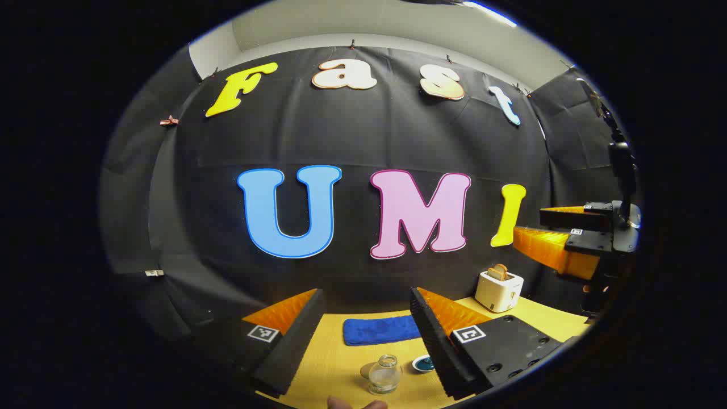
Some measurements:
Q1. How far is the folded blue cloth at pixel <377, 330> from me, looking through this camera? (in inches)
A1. 21.2

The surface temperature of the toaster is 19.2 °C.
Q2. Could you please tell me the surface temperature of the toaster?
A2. 19.2 °C

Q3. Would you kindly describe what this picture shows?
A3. A fisheye view shows gripper jaws over a yellow table with a glass jar, a blue cloth and a white toaster, in front of a black backdrop with colourful letters spelling "Fast UMI".

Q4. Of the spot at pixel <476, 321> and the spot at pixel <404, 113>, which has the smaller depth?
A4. spot at pixel <476, 321>

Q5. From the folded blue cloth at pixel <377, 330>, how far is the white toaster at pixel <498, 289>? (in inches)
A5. 20.0

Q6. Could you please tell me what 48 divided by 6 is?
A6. 48 divided by 6 is 8.

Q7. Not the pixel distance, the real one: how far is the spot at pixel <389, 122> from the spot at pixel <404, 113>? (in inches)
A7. 3.0

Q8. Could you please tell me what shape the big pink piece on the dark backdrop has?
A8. It is shaped like the capital letter M.

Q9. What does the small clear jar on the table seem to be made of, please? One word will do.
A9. Glass

